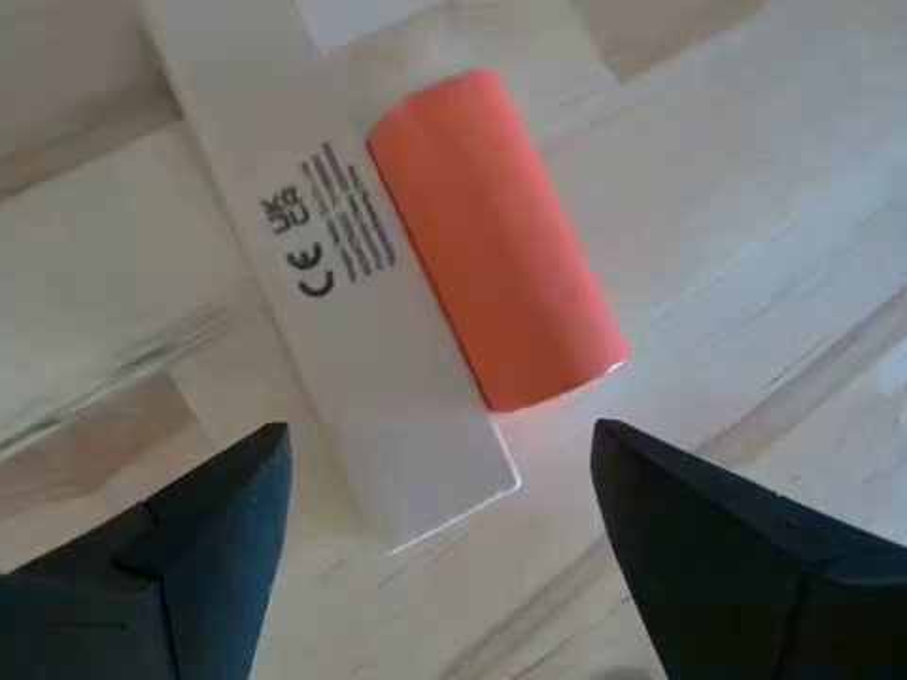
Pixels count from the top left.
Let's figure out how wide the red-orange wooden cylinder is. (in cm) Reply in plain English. Best guess: 2.9cm.
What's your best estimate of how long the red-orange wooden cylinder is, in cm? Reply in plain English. I make the red-orange wooden cylinder about 6.4cm.
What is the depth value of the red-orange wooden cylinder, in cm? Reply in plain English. Close to 11.7cm.
